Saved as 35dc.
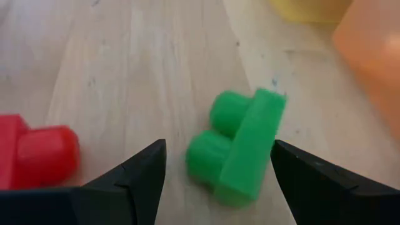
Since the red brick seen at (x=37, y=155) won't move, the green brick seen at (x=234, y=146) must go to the left in the image to meet it.
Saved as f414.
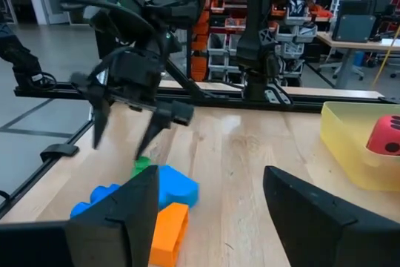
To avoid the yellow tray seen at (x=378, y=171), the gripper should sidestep left.
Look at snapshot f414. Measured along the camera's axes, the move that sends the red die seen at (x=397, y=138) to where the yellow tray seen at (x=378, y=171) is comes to 1.4 in left, 1.8 in down and 0.4 in back.
